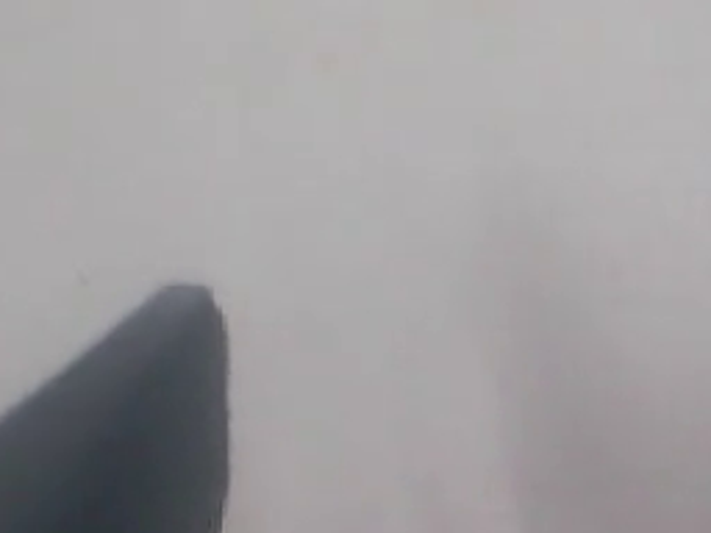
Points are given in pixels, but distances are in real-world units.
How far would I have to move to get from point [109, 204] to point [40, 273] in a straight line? 17 mm
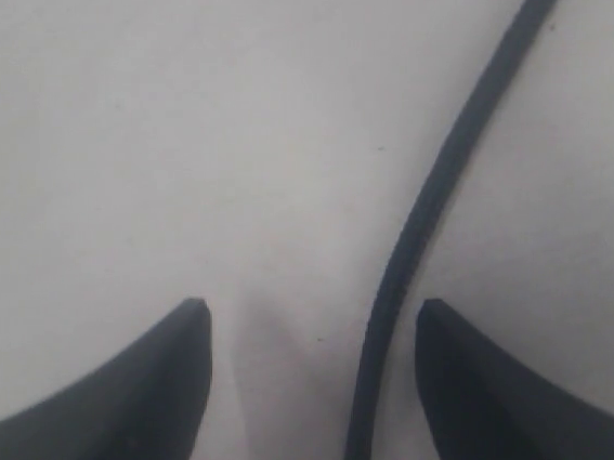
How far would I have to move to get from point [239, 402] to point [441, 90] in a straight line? 92 mm
